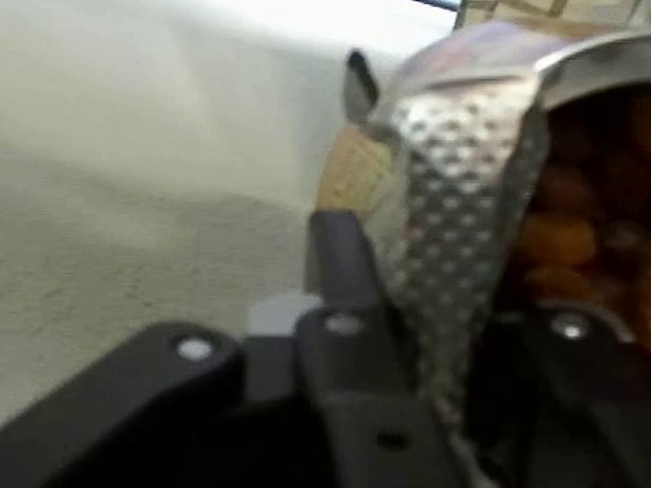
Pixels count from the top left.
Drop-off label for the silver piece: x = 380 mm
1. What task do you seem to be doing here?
You seem to be gripping or pulling back a silver dimpled piece beside some brownish-orange items.
2. From the viewpoint of this shot, is pixel x=483, y=311 under 9.9 centimetres away? Format: JSON
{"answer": false}
3. What depth would a depth sensor at the camera report for the silver foil lid at x=462, y=193, in centimeters? Format: JSON
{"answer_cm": 14.4}
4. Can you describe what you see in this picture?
Black gripper fingers are close to a shiny silver piece with a dimpled surface, with brownish-orange rounded items in a dark area on the right and a pale surface on the left.
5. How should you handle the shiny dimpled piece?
Grip gently and pull slowly.
6. Is pixel x=95, y=450 at a shallower depth than pixel x=283, y=320? Format: JSON
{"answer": true}
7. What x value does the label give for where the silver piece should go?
380 mm
